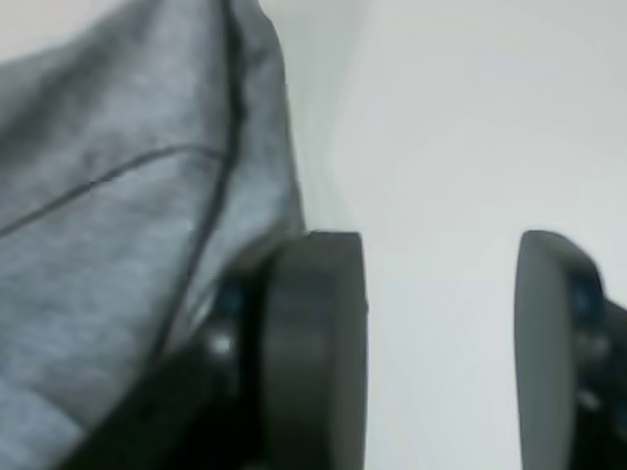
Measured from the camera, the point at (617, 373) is 3 inches away.
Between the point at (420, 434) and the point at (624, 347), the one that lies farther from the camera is the point at (420, 434).
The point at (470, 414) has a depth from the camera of 8 inches.
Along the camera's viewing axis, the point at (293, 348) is 4 inches out.
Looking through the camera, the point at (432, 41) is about 9 inches away.
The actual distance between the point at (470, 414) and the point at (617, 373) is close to 5 inches.
